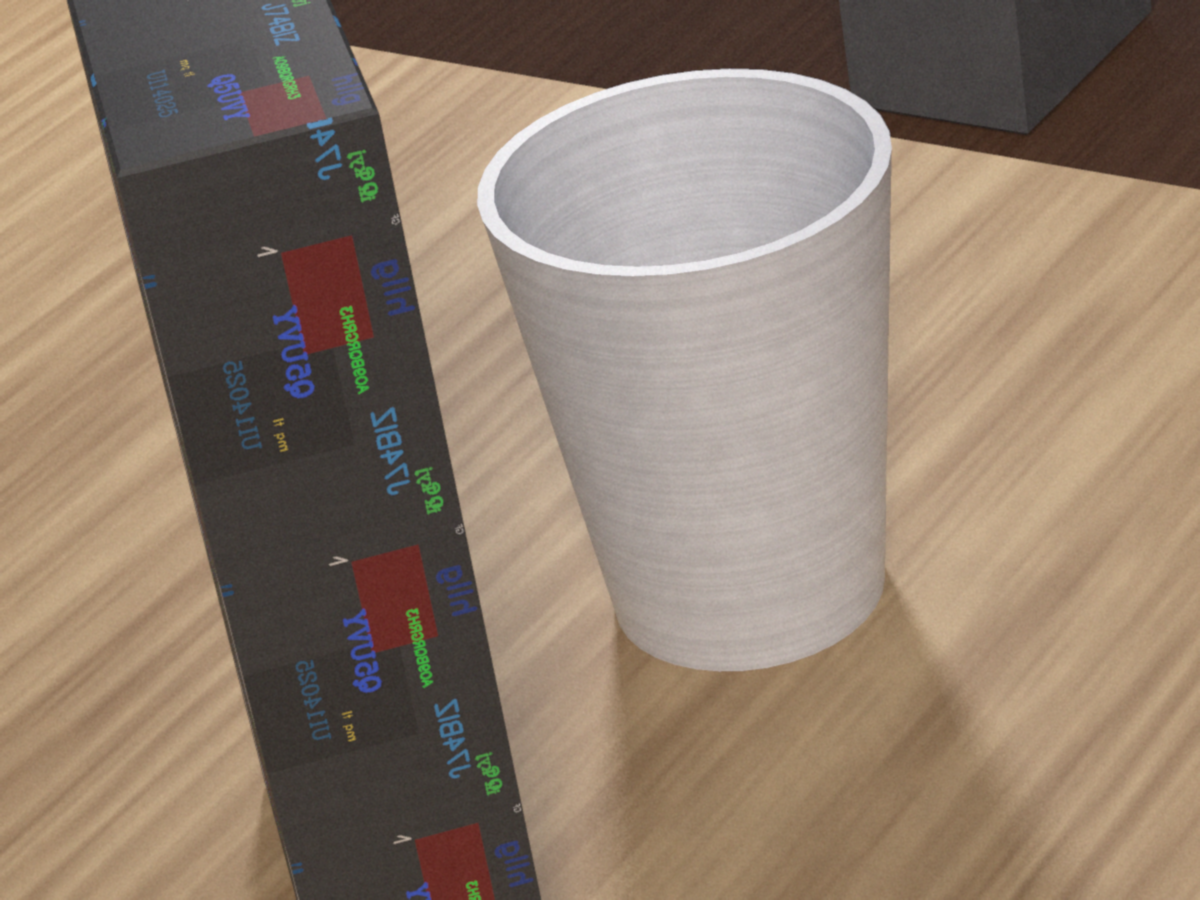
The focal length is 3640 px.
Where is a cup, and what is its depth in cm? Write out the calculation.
Pixel: (713, 359)
Edges: (677, 664), (686, 72)
Size in the image = sqrt((686 - 677)^2 + (664 - 72)^2) = 592 px
Actual size: about 11.3 cm
Distance = focal length * actual size / size in the image = 3640 * 11.3 / 592 = 69.5 cm
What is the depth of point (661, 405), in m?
0.650
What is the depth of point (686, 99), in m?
0.693
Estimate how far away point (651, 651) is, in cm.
69.8
